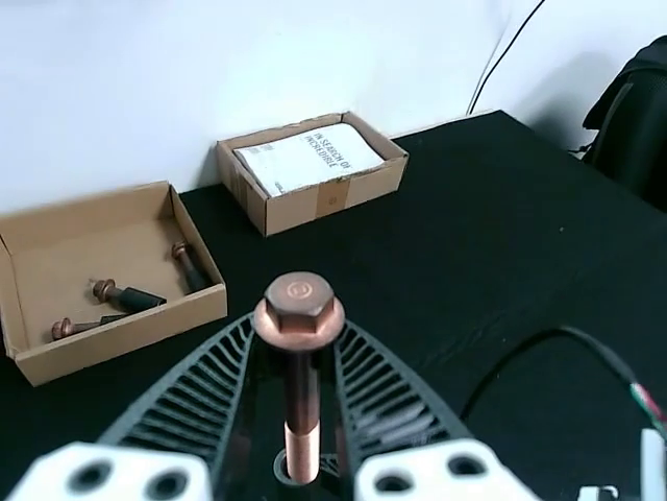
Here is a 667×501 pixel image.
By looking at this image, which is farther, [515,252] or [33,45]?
[515,252]

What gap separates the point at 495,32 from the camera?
0.72 m

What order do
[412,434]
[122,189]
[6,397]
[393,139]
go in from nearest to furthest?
[412,434] → [6,397] → [122,189] → [393,139]

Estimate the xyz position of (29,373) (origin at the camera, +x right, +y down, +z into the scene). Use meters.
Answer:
(-0.246, 0.096, 0.382)

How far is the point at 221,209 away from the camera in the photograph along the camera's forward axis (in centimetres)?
57.9

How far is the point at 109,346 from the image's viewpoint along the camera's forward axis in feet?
1.33

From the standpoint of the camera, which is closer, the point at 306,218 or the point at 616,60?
the point at 306,218

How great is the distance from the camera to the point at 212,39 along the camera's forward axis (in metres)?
0.48

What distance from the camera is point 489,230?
23.17 inches

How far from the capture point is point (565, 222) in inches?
24.28

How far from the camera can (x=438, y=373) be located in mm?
435

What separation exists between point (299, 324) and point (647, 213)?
2.310ft

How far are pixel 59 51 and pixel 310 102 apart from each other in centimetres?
28.5

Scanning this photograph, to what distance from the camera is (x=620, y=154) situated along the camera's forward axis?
2.799 ft

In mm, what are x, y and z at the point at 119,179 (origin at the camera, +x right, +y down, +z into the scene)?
(-240, -84, 528)

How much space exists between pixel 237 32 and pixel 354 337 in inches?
18.39

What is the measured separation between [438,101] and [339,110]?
0.19 metres

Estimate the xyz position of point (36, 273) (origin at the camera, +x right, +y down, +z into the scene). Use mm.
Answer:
(-299, 19, 475)

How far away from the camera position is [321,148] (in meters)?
0.60

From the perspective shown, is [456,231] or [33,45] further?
[456,231]

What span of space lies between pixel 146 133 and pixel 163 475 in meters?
0.50

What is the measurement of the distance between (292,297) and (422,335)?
0.36 meters

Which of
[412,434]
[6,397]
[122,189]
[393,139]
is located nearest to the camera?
[412,434]
